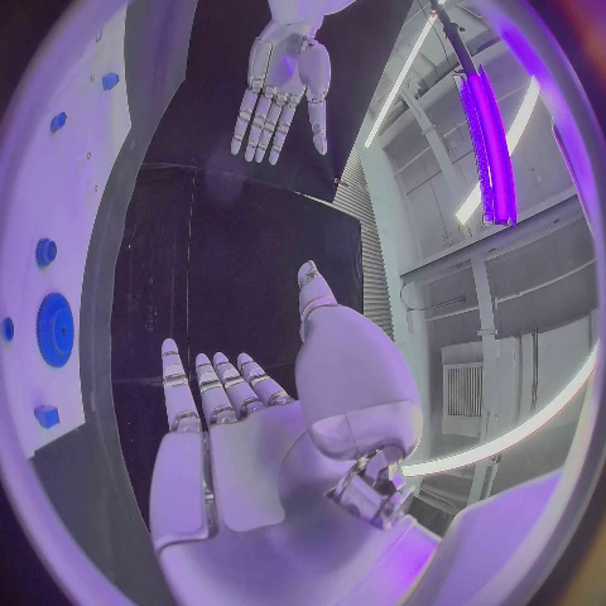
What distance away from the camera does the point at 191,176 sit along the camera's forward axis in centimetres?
54.4

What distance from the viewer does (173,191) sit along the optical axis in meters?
0.52
